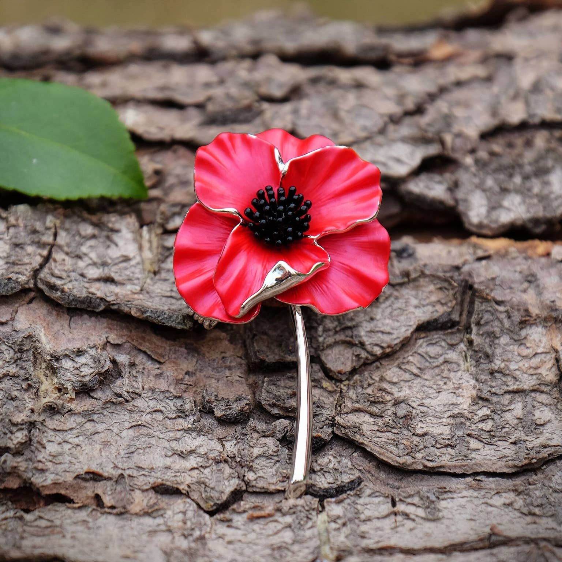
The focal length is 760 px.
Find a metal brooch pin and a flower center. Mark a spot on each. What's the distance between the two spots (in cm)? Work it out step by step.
Metal brooch pin: pixel (283, 241), depth ≈ 12.0 cm
Flower center: pixel (278, 216), depth ≈ 12.0 cm
Offset across the image ≈ 0.4 cm
Depth offset = 12.0 − 12.0 = 0.0 cm
Distance = √(offset across the image² + depth offset²) = √(0.4² + 0.0²) = 0.4 cm
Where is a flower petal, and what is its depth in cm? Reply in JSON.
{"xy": [203, 261], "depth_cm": 12.1}
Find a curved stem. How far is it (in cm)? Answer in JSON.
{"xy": [302, 408], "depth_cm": 11.8}
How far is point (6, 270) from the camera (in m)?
0.13
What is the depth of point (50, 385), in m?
0.12
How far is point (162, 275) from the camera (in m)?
0.13
